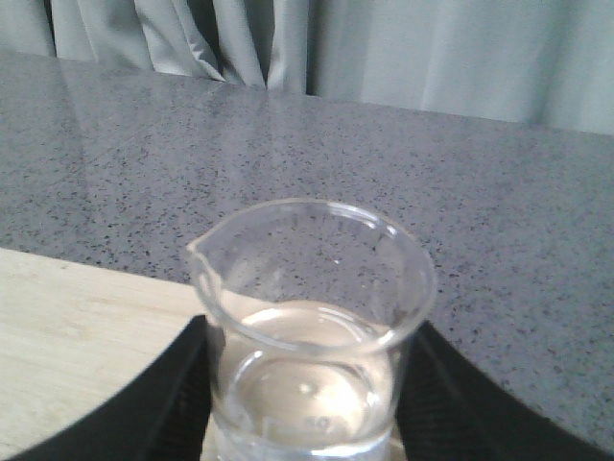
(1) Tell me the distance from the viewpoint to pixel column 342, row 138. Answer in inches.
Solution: About 14.5 inches.
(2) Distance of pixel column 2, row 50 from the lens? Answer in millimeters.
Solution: About 528 millimeters.
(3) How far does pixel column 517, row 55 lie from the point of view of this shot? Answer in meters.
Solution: About 0.401 meters.
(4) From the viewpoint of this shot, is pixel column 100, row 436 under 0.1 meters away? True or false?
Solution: True.
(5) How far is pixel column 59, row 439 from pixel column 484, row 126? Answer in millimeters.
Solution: About 406 millimeters.
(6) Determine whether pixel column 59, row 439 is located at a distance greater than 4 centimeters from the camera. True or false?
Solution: True.
